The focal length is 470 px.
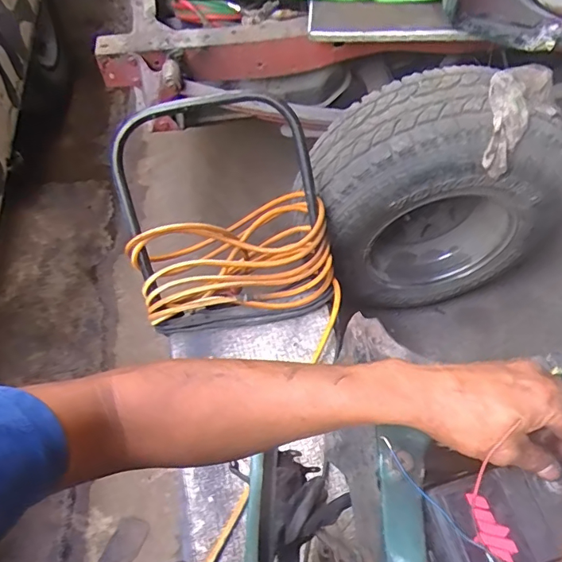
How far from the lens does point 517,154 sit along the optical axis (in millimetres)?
1023

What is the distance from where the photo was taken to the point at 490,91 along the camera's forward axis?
1.022 m

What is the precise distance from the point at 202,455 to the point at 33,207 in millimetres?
1776

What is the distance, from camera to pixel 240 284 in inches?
44.70

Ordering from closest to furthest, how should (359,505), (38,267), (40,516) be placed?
1. (359,505)
2. (40,516)
3. (38,267)

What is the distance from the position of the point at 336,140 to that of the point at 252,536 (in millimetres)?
884

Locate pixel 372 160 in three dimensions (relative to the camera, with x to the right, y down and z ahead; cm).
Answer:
(20.0, -26.1, 104.7)

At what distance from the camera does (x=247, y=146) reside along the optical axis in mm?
1779

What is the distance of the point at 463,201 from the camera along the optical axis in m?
1.438

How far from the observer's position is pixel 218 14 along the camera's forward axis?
1394 mm

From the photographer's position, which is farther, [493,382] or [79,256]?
[79,256]

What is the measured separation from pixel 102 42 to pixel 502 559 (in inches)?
54.19

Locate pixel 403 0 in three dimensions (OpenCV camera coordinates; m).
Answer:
(0.303, -0.691, 1.206)

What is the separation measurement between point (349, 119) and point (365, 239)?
285 mm

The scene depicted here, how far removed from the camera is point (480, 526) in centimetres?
35.8

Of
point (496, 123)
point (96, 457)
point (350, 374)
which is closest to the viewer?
point (96, 457)

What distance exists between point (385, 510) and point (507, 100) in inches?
35.85

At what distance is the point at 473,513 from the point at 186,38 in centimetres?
128.2

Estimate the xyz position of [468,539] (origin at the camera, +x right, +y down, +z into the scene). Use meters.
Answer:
(0.144, 0.199, 0.351)

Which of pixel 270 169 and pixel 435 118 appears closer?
pixel 435 118

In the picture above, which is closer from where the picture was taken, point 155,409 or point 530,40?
point 155,409

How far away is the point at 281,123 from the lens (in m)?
1.378

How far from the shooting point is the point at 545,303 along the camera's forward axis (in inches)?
61.37
